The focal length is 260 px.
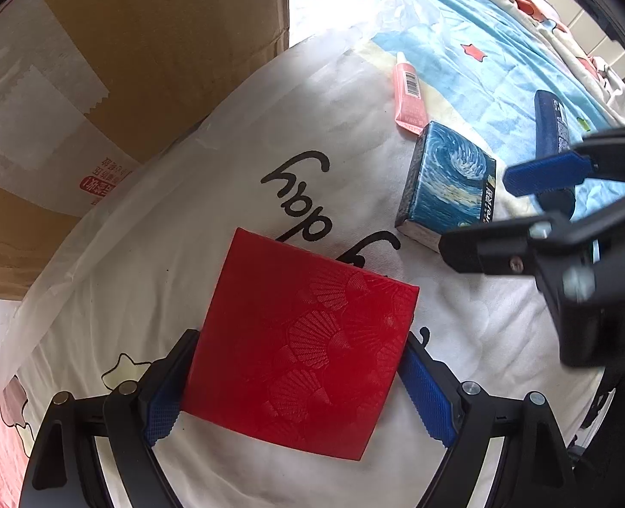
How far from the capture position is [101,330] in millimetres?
98

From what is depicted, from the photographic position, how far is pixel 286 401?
0.262 ft

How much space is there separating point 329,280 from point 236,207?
0.056 metres

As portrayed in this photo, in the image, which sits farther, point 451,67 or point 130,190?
point 451,67

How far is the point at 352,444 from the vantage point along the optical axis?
0.259 feet

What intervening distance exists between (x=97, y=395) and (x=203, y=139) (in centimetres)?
15.1

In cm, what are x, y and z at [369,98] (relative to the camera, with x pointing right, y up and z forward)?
(3.4, 9.2, 13.5)

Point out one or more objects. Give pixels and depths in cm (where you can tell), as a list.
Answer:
- cardboard box [95,76]
- flat red box [301,346]: 8.4 cm

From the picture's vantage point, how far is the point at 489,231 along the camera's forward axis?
0.074 meters

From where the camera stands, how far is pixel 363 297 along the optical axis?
9.0 centimetres

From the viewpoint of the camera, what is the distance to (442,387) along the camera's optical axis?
69 millimetres

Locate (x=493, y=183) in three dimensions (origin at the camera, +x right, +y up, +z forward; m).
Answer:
(0.092, 0.036, 0.109)

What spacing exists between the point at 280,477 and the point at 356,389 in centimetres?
6.9

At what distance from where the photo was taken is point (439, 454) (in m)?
0.101

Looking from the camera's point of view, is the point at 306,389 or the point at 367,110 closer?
the point at 306,389

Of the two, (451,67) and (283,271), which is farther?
(451,67)

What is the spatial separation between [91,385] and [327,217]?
155 millimetres

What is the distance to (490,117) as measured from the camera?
0.143 m
